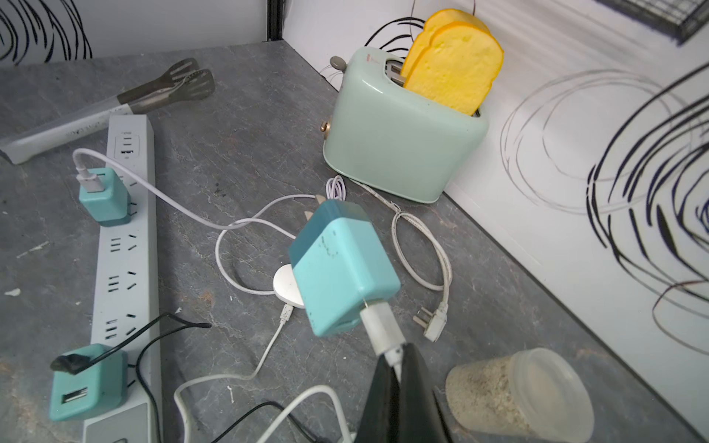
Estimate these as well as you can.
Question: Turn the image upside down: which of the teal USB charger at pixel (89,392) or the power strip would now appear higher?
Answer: The teal USB charger

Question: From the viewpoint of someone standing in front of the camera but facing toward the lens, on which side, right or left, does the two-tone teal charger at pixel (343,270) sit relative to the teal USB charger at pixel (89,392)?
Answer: Left

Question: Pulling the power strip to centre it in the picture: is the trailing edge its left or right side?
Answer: Left

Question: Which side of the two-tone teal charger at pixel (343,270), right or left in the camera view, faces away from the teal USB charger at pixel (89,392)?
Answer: Right

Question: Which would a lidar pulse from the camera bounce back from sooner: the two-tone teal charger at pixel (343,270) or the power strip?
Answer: The two-tone teal charger

